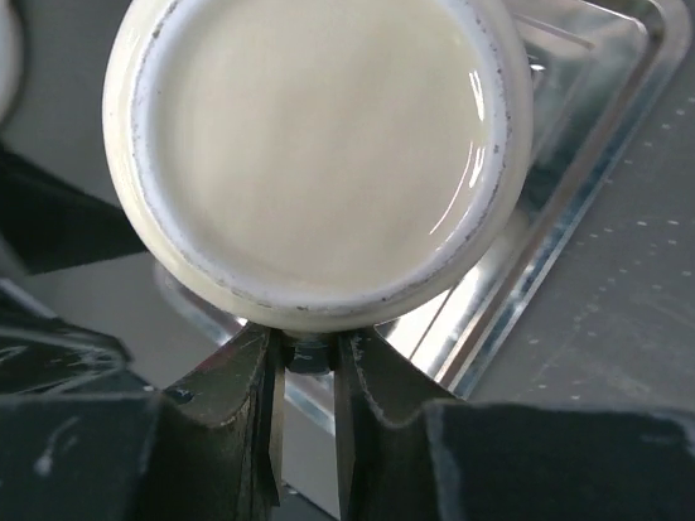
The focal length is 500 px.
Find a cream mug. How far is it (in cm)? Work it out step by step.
Position in the image: (317, 97)
Edge pixels: (104, 129), (531, 129)
Size in pixels = 531 − 104 = 427 px
True size ≈ 8.3 cm
Distance = focal length × true size / size in pixels = 500 × 8.3 / 427 = 9.7 cm
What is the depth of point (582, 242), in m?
0.302
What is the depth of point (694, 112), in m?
0.284
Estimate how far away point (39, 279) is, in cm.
47.5
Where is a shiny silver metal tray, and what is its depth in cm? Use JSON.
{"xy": [606, 33], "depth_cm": 30.3}
